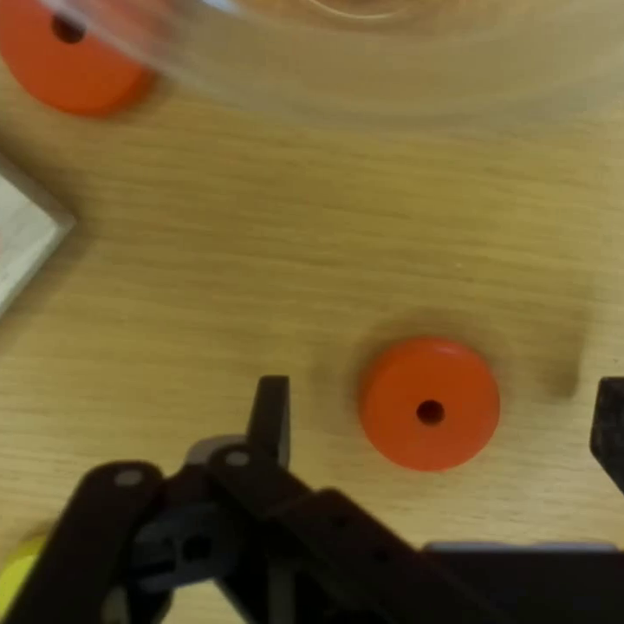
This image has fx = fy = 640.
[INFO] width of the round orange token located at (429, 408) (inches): 1.5
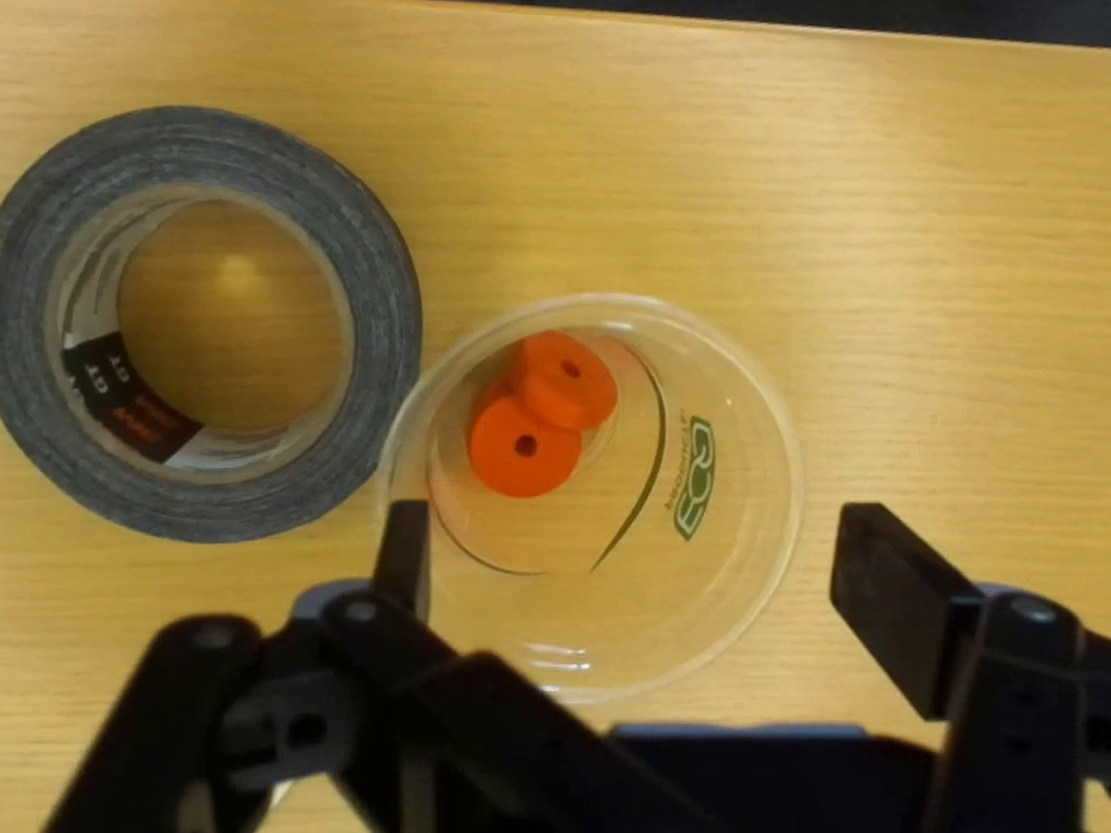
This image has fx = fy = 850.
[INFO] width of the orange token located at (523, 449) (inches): 1.4
